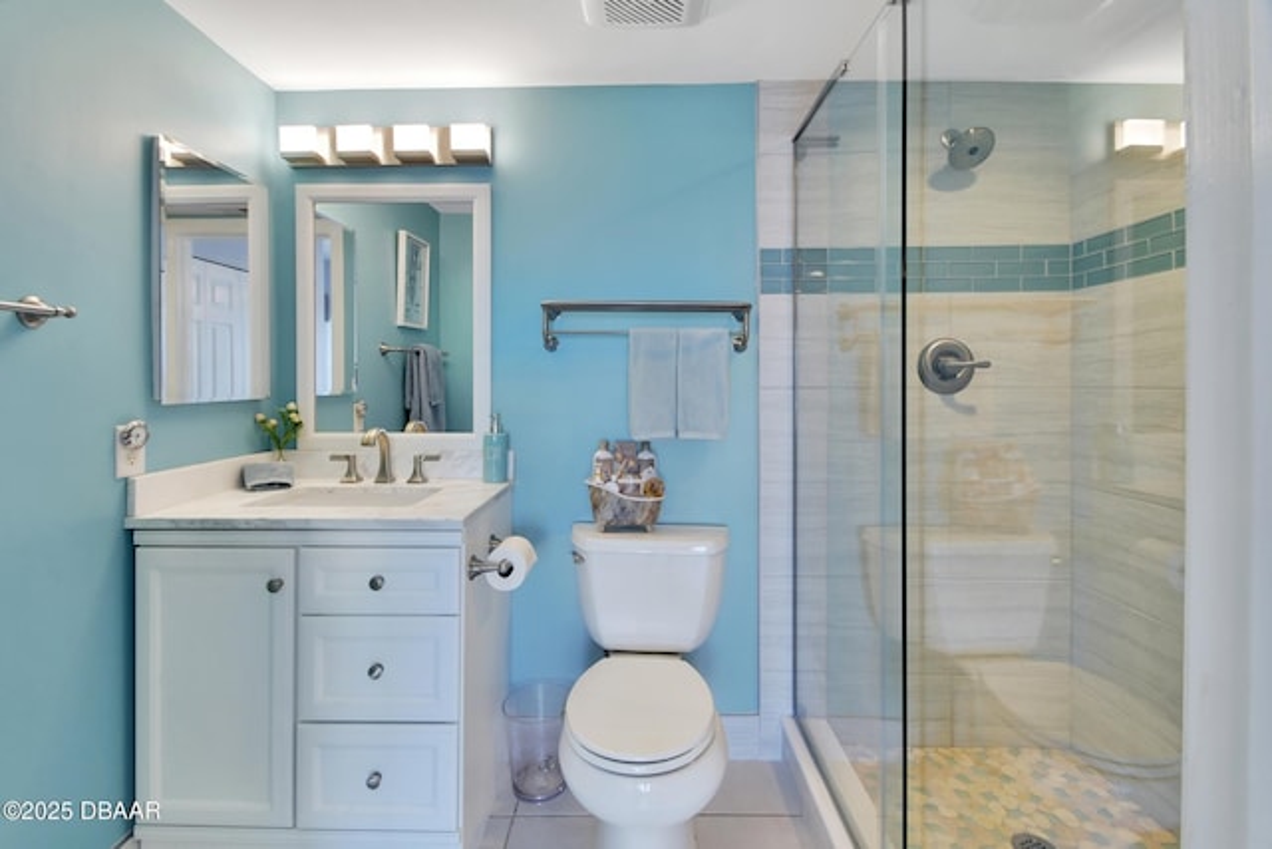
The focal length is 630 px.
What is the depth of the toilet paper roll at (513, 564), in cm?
159.4
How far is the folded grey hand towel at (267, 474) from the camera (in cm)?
187.0
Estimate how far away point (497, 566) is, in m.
1.58
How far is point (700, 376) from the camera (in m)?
1.92
